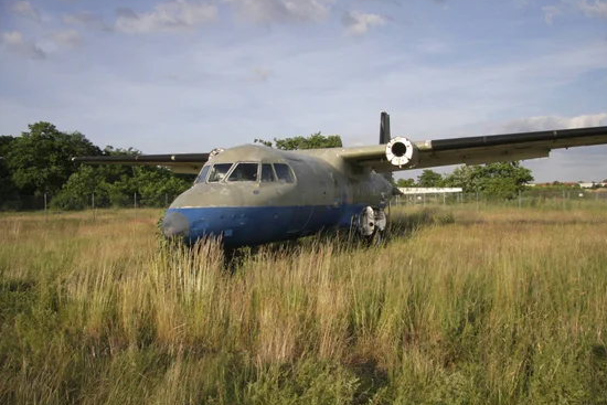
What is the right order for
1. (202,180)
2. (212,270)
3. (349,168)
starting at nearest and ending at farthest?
(212,270)
(202,180)
(349,168)

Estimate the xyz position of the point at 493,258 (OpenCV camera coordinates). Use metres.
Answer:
(3.53, 1.04, 7.88)

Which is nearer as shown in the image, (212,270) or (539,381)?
(539,381)

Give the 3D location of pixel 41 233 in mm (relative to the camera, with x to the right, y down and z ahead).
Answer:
(-9032, 1067, 15000)

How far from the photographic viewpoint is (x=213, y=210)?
732 centimetres

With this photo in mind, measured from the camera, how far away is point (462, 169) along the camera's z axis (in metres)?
77.4

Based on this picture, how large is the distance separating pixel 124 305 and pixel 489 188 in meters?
54.8

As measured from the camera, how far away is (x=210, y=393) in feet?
10.2

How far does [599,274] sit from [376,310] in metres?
3.80

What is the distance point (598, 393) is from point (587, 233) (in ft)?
39.7

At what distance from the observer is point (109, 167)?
44753 millimetres

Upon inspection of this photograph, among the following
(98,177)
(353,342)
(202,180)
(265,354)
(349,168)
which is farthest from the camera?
(98,177)

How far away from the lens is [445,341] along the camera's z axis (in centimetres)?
408

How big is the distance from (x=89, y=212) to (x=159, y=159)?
1443 centimetres

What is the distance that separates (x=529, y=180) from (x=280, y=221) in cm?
5141

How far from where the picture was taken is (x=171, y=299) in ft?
16.5

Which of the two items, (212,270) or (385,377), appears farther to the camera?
(212,270)

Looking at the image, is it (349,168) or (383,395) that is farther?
(349,168)

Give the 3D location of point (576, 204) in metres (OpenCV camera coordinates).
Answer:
(19.87, 0.16, 30.83)

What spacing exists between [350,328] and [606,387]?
7.87 ft

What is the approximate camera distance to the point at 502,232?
14019mm

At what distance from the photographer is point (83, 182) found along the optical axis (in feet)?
132

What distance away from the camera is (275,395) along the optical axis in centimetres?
296
